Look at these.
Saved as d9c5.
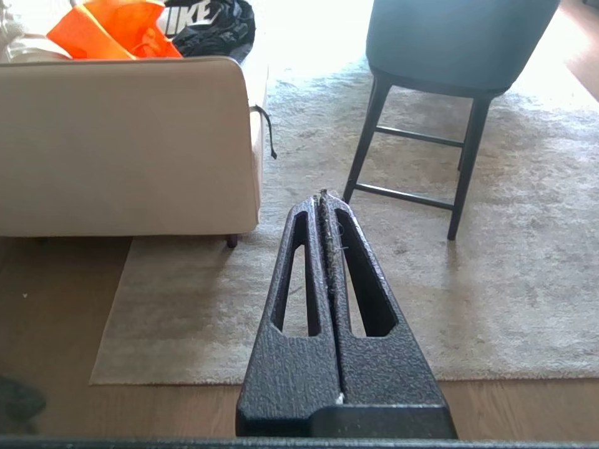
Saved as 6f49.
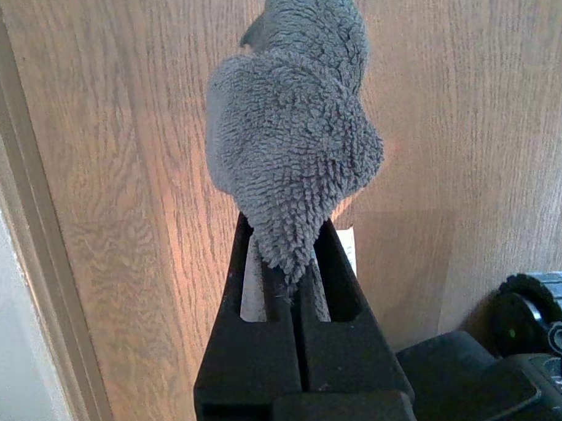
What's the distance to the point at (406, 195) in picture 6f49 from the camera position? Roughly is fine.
0.5 metres.

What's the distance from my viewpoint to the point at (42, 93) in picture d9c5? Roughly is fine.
0.8 metres.

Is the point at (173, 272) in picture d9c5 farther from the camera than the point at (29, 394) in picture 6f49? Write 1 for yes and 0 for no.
1

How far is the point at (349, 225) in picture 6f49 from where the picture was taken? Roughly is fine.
0.5 metres.

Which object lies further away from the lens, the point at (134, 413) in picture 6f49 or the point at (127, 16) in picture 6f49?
The point at (134, 413) in picture 6f49.

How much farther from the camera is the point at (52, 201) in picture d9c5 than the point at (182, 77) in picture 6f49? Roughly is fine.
0.6 metres.

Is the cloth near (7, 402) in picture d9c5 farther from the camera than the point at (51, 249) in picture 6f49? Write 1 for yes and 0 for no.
1

